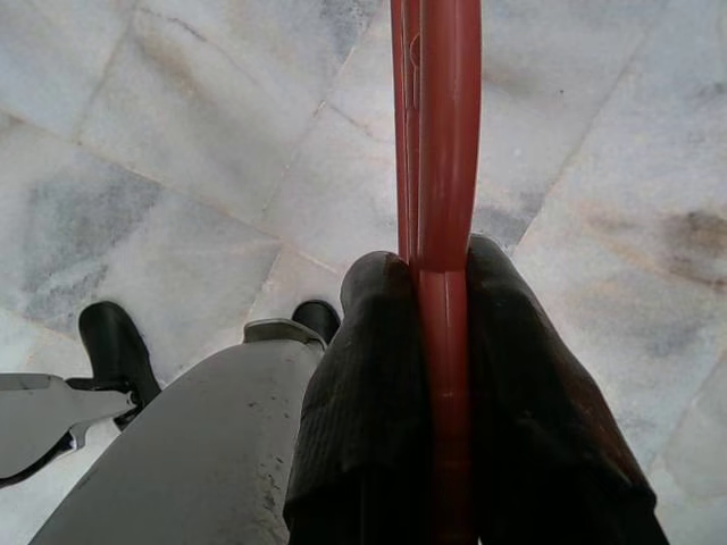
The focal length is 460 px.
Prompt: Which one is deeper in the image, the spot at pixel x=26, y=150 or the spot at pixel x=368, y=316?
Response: the spot at pixel x=26, y=150

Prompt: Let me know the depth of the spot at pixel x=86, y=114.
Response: 60.1 cm

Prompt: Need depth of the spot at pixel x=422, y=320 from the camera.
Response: 6.9 cm

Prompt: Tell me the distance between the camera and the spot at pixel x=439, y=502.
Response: 6.2 cm

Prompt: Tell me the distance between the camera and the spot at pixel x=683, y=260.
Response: 62.3 cm

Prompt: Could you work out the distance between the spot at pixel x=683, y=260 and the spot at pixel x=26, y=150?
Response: 89.0 cm

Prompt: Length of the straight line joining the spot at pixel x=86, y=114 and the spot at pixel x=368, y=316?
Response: 67.6 cm

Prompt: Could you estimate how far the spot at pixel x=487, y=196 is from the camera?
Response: 61.3 cm

